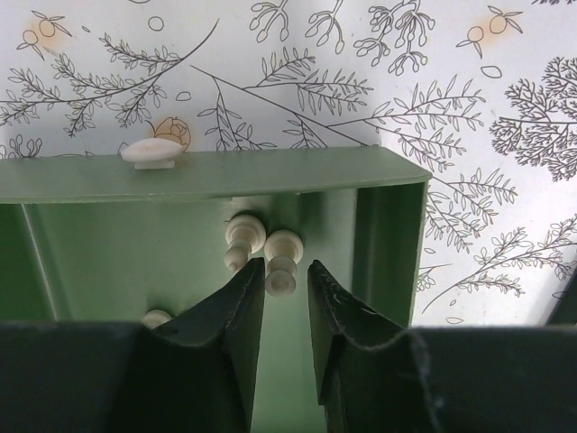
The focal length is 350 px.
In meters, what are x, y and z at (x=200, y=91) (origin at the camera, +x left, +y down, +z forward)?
(0.040, -0.057, 0.155)

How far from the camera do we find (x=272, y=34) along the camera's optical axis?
0.480 ft

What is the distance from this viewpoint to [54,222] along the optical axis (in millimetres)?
180

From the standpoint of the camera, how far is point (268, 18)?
144 mm

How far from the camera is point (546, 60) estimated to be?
0.14m

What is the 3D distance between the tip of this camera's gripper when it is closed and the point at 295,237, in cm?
2.3

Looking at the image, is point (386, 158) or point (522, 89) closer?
point (386, 158)

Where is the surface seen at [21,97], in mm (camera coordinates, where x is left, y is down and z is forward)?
(124, -56, 160)

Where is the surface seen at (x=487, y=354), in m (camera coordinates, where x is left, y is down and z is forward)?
(-0.018, 0.013, 0.032)

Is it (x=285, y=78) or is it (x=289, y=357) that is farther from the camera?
(x=289, y=357)

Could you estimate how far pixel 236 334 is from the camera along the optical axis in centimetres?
7.3

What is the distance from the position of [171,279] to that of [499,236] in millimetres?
169

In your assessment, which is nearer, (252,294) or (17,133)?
(252,294)

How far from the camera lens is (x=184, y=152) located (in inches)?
6.45

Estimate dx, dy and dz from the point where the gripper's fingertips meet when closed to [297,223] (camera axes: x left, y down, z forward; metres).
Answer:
(-0.005, -0.018, 0.024)

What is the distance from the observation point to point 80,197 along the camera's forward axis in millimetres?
101

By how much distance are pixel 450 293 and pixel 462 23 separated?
12.6cm

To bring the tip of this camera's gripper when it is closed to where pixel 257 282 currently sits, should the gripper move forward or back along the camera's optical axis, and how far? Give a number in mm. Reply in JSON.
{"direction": "back", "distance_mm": 31}

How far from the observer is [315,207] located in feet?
0.56

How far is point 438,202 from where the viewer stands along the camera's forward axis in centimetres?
16.7

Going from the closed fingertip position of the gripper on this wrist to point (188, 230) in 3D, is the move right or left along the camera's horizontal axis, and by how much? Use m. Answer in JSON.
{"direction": "left", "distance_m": 0.049}

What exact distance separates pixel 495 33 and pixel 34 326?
0.578 ft

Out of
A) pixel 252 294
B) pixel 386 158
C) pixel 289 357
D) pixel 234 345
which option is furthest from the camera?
pixel 289 357

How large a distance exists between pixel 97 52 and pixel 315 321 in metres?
0.15

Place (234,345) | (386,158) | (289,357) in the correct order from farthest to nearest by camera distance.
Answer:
(289,357)
(386,158)
(234,345)

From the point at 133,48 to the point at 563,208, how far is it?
20.9cm

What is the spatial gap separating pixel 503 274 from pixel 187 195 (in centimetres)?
16.3
